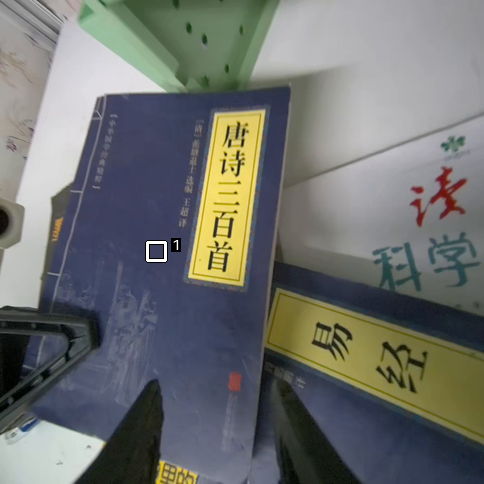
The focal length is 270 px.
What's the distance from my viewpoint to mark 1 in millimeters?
About 153 millimetres.

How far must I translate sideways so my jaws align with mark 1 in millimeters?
30 millimetres left.

